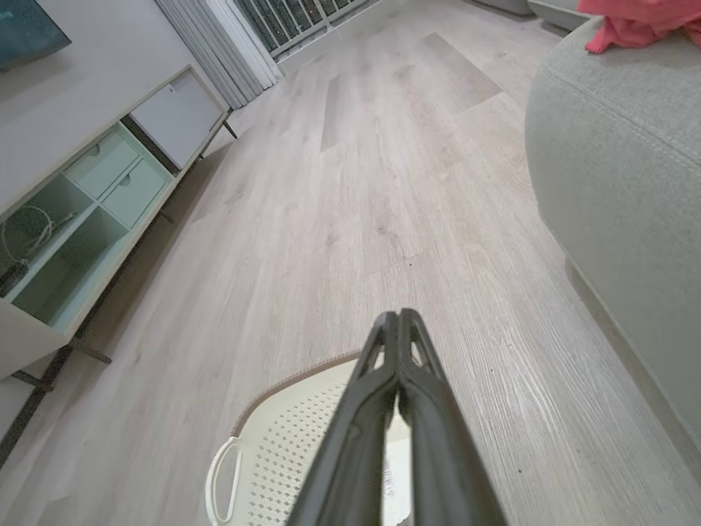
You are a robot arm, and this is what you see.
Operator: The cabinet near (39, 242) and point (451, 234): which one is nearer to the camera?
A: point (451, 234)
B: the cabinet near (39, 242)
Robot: A
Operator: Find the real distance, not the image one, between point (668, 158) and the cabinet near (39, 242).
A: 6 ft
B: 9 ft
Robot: A
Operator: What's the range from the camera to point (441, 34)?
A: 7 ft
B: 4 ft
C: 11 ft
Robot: A
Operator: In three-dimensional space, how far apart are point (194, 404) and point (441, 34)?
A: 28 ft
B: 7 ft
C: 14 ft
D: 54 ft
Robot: B
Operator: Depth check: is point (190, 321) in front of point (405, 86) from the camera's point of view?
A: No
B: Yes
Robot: B
